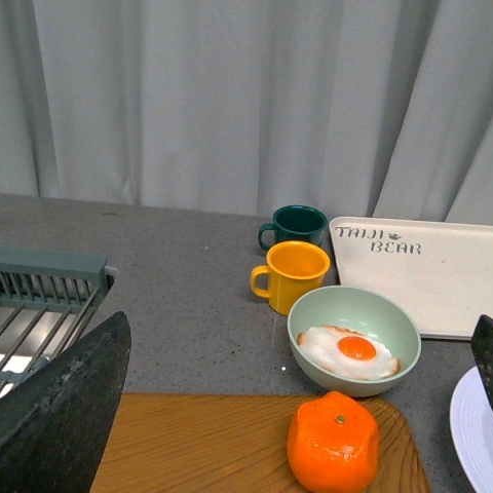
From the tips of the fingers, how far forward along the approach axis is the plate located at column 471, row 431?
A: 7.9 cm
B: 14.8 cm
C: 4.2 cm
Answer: B
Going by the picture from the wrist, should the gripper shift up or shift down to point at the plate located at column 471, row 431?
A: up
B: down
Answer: B
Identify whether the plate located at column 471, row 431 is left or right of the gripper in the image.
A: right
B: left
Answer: A
